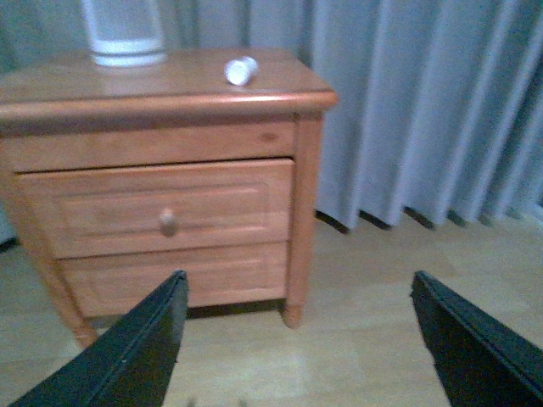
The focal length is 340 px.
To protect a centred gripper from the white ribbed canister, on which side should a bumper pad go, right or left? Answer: left
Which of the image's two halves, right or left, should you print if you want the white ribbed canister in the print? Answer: left
